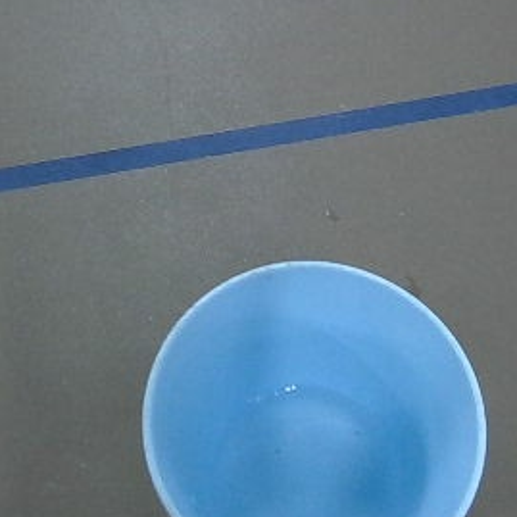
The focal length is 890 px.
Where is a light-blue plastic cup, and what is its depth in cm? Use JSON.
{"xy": [314, 427], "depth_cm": 27.7}
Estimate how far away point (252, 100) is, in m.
0.349
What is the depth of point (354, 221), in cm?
32.2
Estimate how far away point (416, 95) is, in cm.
34.9
